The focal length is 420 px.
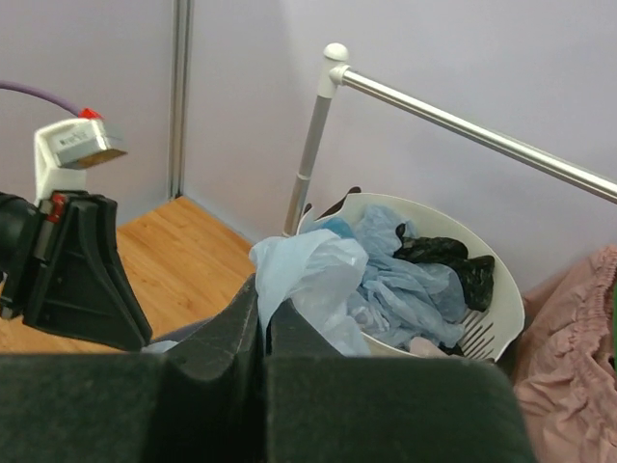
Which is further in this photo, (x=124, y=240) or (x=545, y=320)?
(x=124, y=240)

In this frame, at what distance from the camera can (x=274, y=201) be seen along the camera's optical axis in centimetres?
96.2

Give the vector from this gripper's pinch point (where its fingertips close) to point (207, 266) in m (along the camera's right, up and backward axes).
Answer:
(-0.217, -0.062, -0.793)

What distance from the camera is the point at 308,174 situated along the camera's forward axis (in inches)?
24.27

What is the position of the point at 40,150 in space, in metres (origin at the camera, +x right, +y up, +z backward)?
(-0.188, 0.057, -0.278)

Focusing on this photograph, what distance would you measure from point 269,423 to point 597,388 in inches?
19.56

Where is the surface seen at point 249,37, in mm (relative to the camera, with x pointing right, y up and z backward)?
(-118, 383, -806)

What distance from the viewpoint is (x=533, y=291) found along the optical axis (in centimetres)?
71.0

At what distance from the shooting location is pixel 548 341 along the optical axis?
1.806ft

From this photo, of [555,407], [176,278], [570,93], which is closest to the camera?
[555,407]

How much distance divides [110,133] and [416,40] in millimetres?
524

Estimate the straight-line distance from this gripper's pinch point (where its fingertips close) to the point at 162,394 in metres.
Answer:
0.114

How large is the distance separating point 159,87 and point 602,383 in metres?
0.931

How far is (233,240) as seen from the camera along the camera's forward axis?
3.379 ft

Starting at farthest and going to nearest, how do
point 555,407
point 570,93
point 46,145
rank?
point 570,93 > point 555,407 > point 46,145

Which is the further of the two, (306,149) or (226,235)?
(226,235)

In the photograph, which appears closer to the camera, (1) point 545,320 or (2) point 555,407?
(2) point 555,407

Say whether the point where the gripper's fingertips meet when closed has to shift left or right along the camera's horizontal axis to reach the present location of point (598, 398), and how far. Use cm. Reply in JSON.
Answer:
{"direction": "right", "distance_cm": 29.0}

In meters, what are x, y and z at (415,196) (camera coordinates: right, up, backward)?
(0.195, 0.065, -0.772)

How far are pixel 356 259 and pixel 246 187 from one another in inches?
34.56

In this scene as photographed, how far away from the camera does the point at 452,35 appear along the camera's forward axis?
620 mm

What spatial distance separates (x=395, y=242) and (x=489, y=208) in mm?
163

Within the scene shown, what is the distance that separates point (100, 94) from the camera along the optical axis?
2.637ft

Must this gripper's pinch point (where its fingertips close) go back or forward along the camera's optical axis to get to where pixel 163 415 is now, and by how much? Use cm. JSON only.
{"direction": "back", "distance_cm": 11.3}

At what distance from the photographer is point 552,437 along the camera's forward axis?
0.435 metres

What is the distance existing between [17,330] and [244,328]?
0.822m

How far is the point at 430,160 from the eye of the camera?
727 millimetres
